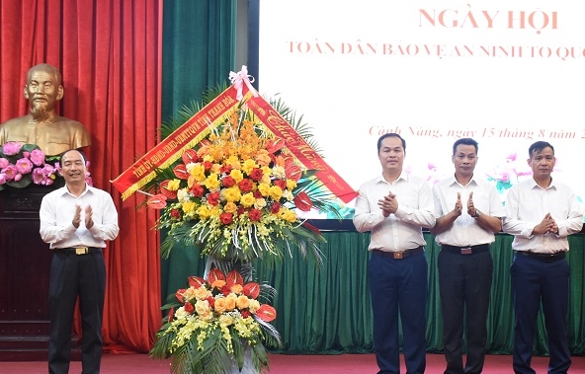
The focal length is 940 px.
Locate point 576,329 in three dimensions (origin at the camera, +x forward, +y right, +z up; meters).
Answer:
(6.54, 1.99, -1.00)

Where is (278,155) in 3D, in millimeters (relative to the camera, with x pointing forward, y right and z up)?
(4875, -74, 164)

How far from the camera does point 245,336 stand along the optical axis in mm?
4625

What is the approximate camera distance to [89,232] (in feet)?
15.5

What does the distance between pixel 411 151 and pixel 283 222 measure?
191 cm

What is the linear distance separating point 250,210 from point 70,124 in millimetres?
2093

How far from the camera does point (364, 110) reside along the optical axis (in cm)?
640

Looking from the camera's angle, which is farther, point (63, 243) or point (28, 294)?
point (28, 294)

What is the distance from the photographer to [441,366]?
601 centimetres

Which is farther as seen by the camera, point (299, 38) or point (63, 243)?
point (299, 38)

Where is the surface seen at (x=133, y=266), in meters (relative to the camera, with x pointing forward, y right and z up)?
(6.50, -1.08, -0.55)

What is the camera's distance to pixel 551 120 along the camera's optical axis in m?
6.36

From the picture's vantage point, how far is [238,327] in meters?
4.64

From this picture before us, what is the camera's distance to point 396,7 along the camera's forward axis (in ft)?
21.1

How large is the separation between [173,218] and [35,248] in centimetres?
167

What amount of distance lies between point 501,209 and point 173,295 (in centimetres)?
180

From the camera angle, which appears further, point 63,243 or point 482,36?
point 482,36

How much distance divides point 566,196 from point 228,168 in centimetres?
175

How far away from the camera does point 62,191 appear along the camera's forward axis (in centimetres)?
483

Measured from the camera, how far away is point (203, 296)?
185 inches

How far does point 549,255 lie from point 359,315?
2097 millimetres
